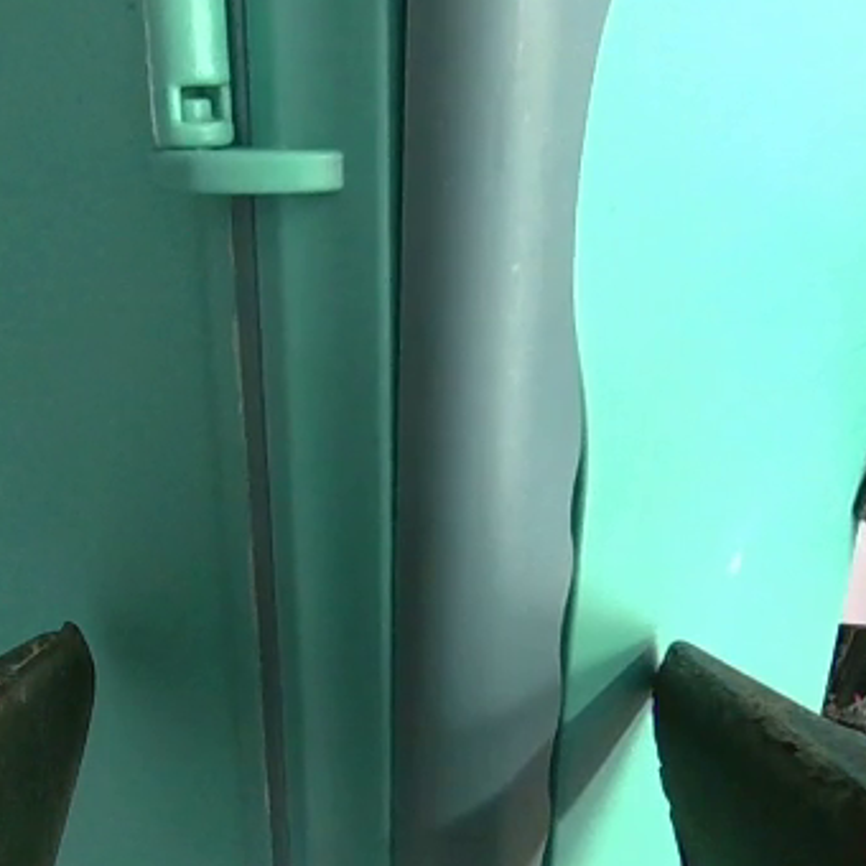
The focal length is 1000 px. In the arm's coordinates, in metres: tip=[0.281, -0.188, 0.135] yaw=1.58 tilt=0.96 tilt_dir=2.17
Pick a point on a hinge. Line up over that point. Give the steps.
Hinge: at (199, 159)
Spot straight below the gripper: (364, 655)
Gap right in the picture ≈ -0.032 m
Gap up in the picture ≈ 0.071 m
Picture right, in the arm's axes = (cos(yaw), sin(yaw)) = (cos(1.58), sin(1.58)) = (-0.009, 1.000)
Picture up, in the arm's axes = (-sin(yaw), cos(yaw)) = (-1.000, -0.009)
Move = gap right × picture right + gap up × picture up = -0.032 × (-0.009, 1.000) + 0.071 × (-1.000, -0.009) = (-0.071, -0.033) m
New position = tip + move = (0.281, -0.188) + (-0.071, -0.033) = (0.210, -0.221) m
Distance to move = √((-0.071)² + (-0.033)²) = 0.078 m
Lined up to begin with (within 0.02 m)? 0.078 ≥ 0.02, so no
